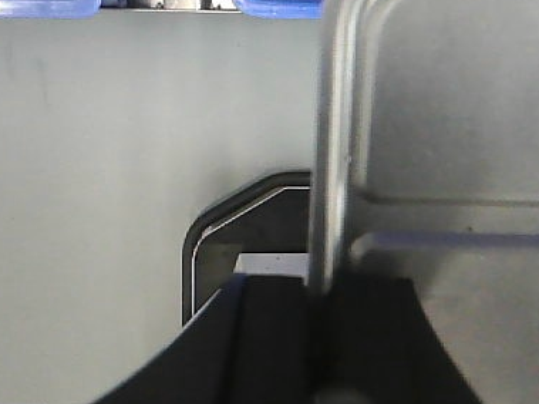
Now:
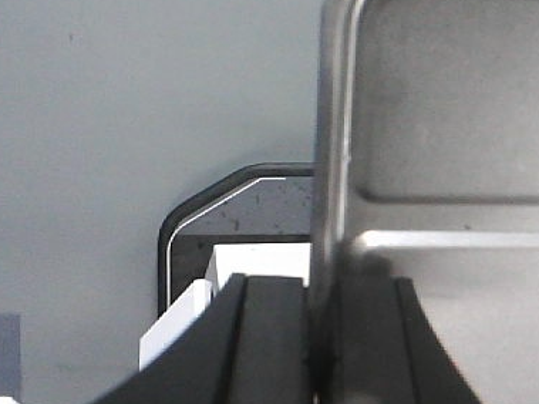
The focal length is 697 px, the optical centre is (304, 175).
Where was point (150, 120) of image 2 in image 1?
[176, 133]
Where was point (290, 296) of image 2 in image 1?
on the gripper
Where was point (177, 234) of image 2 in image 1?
[201, 242]
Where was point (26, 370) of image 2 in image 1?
[63, 380]
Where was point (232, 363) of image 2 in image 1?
on the gripper
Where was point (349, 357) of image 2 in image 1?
on the gripper
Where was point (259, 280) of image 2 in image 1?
on the gripper
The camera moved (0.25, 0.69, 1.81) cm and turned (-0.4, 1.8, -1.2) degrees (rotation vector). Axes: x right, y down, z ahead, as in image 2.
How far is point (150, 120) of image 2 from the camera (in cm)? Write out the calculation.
Same point in image 1: (176, 133)
Lens distortion: small
With the camera's turn undone = (176, 133) rotated by (0.4, -1.8, 1.2) degrees = (154, 125)
Parallax in y = 125 - 120 = 5 px, too small to triangulate
Depth: about 100.9 cm
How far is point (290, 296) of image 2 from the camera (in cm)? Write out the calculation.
Same point in image 1: it moves with the camera, so can't triangulate
Depth: about 12.2 cm
